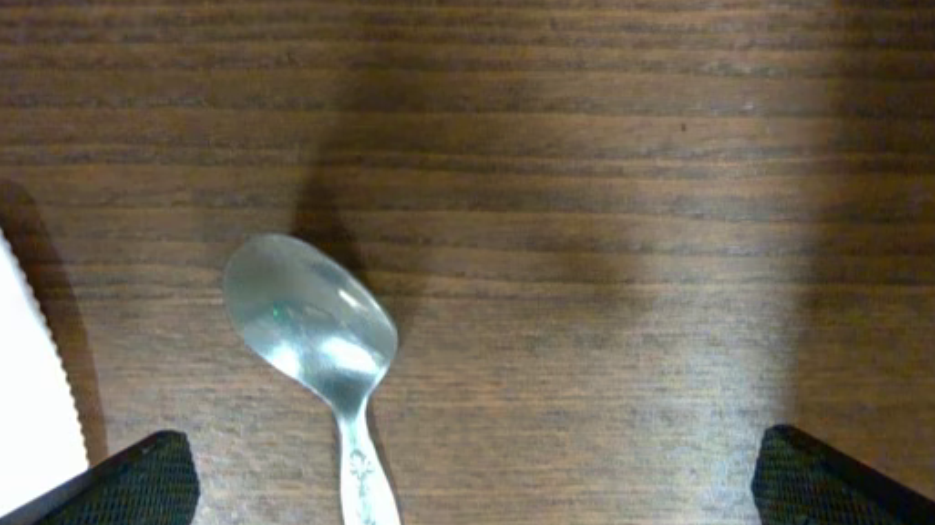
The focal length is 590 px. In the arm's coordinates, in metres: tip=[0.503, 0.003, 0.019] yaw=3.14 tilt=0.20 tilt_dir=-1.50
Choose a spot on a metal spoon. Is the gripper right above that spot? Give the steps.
Metal spoon: at (308, 319)
Where the gripper would land: (476, 386)
Error right in the picture ≈ -0.029 m
Error up in the picture ≈ 0.019 m
Picture right, in the arm's axes = (cos(yaw), sin(yaw)) = (cos(3.14), sin(3.14)) = (-1.000, 0.002)
Picture up, in the arm's axes = (-sin(yaw), cos(yaw)) = (-0.002, -1.000)
Move = error right * picture right + error up * picture up = -0.029 * (-1.000, 0.002) + 0.019 * (-0.002, -1.000) = (0.029, -0.019) m
Goal = tip + move = (0.503, 0.003) + (0.029, -0.019) = (0.532, -0.016) m
Length of the move = sqrt(0.029^2 + (-0.019)^2) = 0.035 m
Lined up (within 0.02 m)? 0.035 >= 0.02, so no
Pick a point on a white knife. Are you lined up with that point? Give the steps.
White knife: at (30, 440)
Where the gripper would land: (476, 386)
Error right in the picture ≈ -0.093 m
Error up in the picture ≈ -0.013 m
Picture right, in the arm's axes = (cos(yaw), sin(yaw)) = (cos(3.14), sin(3.14)) = (-1.000, 0.002)
Picture up, in the arm's axes = (-sin(yaw), cos(yaw)) = (-0.002, -1.000)
Move = error right * picture right + error up * picture up = -0.093 * (-1.000, 0.002) + (-0.013) * (-0.002, -1.000) = (0.093, 0.013) m
Goal = tip + move = (0.503, 0.003) + (0.093, 0.013) = (0.596, 0.016) m
Length of the move = sqrt(0.093^2 + 0.013^2) = 0.094 m
Lined up (within 0.02 m)? 0.094 >= 0.02, so no
